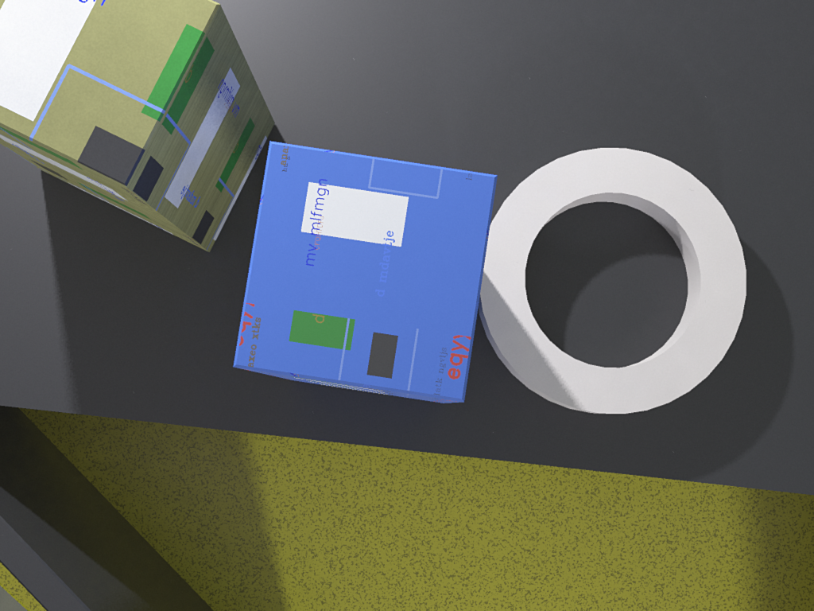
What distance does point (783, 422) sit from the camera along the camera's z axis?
1.813 feet

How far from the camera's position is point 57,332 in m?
0.555

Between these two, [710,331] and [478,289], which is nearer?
[478,289]

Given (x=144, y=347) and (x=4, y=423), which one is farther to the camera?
(x=4, y=423)

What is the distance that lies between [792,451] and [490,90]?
8.31 inches

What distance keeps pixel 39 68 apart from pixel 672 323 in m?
0.299

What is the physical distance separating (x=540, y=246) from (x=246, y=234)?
0.436 ft

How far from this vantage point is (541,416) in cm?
55.3

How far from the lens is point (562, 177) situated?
537 millimetres

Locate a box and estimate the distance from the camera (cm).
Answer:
[366, 273], 36.1 cm

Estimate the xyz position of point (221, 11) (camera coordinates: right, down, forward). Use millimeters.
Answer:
(-60, -95, 401)

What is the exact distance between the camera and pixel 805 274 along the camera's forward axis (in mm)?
558

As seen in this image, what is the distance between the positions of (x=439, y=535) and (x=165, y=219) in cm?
32.8

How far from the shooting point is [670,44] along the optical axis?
56.6cm

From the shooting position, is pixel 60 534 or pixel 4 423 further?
pixel 4 423

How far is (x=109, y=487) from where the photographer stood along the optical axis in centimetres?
72.6

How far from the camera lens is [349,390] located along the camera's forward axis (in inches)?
21.79

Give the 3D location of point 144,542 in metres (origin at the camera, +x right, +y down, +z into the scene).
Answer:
(-0.151, 0.136, 0.712)
